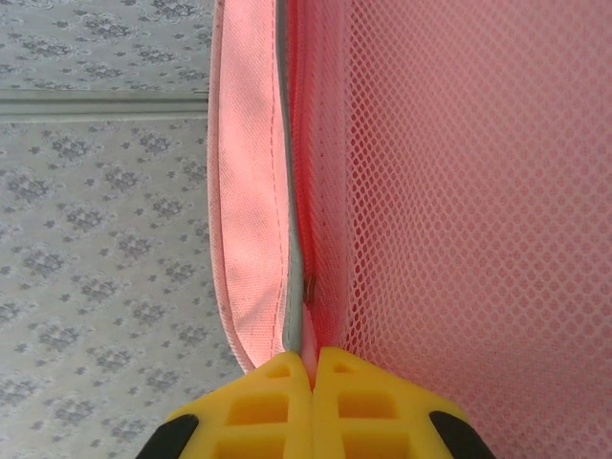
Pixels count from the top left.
> distance from camera to pixel (334, 282)?
10.8 cm
> Distance of pixel (84, 294) from the lens?
58.5 cm
> In terms of distance to the camera, which is greater: pixel (391, 359) or pixel (18, 103)?
pixel (18, 103)
> How far does the camera sit from pixel (77, 180)?
59.4 cm
> Depth to pixel (87, 422), please.
57.1 cm
> Work out how far pixel (145, 424) is from the camera's viewpoint.
61.2 cm
